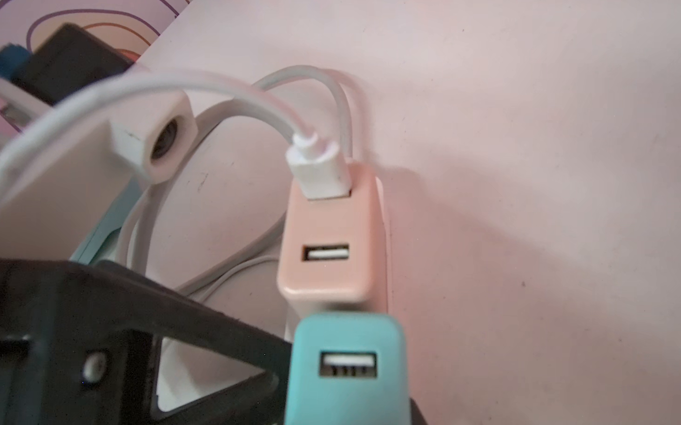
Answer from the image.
- Who is nearer to the camera, the surface at 181,235 or the teal charger at 347,341?
- the teal charger at 347,341
- Checking: how far is the pink charger at 328,249 from my camera right now?
- 9.6 cm
- Straight-line distance, the pink charger at 328,249 to the surface at 509,341?
- 7.8 cm
- The surface at 539,419 to the teal charger at 347,341, how far?
- 7.7 cm
- distance camera the surface at 509,341
- 11.3 cm
- Tell me if the surface at 423,302 is farther away than the surface at 539,419. (Y/N)
- Y
